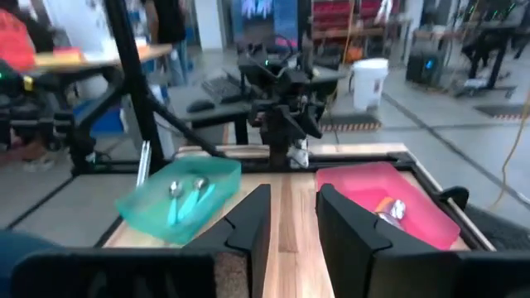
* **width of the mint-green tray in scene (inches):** 11
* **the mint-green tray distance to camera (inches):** 26
